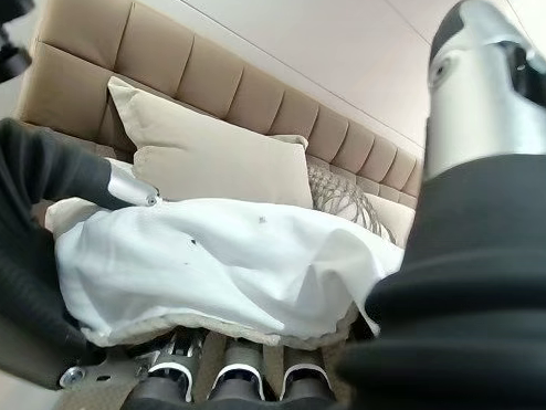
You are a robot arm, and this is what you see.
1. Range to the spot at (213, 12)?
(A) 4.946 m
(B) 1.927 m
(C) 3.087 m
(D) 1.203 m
(D)
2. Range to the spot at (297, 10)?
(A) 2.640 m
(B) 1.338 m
(B)
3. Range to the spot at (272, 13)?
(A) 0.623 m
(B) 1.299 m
(B)
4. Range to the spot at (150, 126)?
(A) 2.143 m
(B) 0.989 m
(B)
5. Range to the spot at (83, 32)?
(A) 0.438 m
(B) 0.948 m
(B)
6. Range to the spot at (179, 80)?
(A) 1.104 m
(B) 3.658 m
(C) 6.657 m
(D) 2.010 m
(A)
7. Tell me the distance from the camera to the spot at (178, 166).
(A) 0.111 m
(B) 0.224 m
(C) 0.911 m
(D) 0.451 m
(C)
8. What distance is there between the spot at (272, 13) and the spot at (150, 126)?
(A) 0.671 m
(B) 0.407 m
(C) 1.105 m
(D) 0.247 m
(A)
